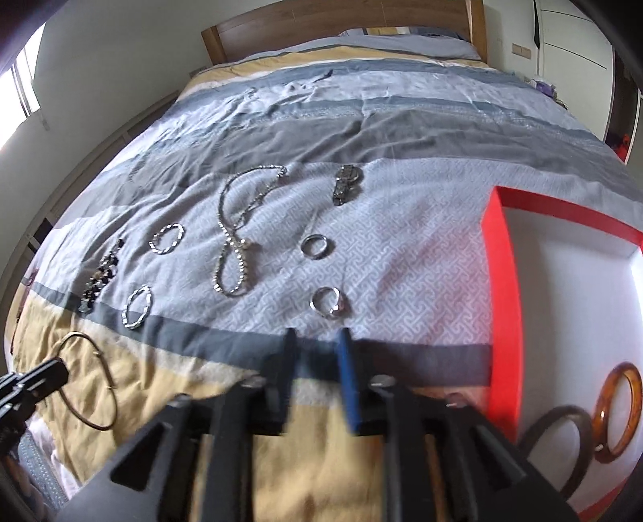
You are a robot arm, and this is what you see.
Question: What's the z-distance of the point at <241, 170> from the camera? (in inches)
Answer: 10.2 inches

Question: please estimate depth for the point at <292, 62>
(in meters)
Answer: 0.852 meters

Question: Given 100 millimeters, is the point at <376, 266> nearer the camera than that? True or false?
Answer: False

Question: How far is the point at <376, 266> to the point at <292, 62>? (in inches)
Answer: 47.9 inches

